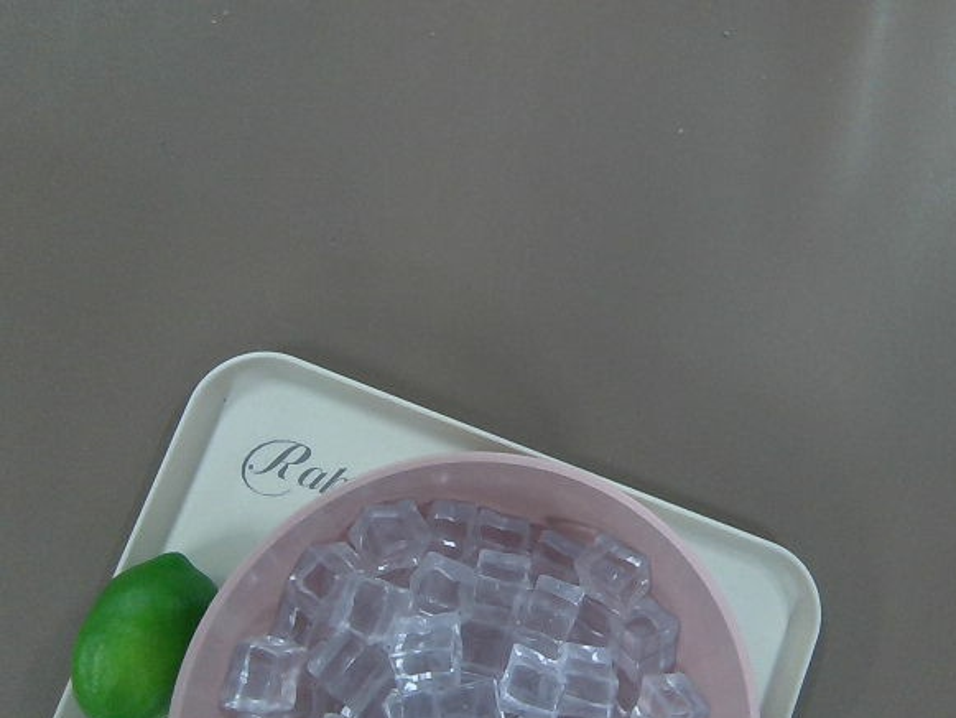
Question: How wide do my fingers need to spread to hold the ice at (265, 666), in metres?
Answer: 0.026 m

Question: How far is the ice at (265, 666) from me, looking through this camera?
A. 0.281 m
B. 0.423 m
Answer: A. 0.281 m

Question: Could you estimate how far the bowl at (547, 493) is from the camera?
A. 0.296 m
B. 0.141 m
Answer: A. 0.296 m

